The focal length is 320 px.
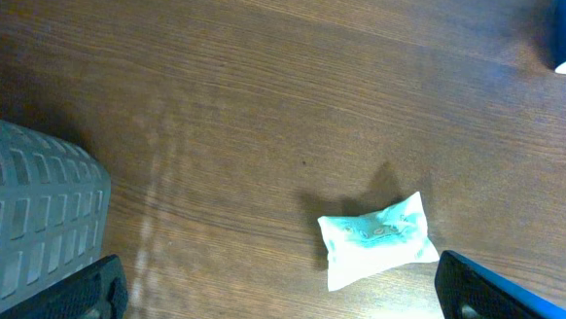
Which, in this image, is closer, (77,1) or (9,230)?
(9,230)

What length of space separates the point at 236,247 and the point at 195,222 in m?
0.056

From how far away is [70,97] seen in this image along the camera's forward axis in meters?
0.369

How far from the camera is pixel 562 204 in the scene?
0.394 metres

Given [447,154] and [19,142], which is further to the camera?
[447,154]

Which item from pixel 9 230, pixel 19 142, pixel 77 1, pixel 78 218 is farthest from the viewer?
pixel 77 1

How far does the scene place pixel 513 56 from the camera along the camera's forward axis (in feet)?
1.319

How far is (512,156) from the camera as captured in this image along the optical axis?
1.293 ft

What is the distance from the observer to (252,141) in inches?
14.85

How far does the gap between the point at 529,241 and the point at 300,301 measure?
11.57 inches

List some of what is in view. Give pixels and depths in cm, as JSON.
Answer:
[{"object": "grey slotted basket", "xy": [29, 217], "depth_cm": 21.6}]

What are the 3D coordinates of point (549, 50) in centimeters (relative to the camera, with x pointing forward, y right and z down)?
(40.5, 34.7, -14.2)

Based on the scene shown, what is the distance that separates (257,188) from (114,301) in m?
0.287

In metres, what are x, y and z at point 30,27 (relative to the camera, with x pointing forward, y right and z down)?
(0.371, -0.300, -0.156)

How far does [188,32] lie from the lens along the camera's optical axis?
1.250 feet

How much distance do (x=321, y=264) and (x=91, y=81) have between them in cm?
34.7

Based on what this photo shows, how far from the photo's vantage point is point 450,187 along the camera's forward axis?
38.8 centimetres

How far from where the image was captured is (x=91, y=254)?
33.2cm
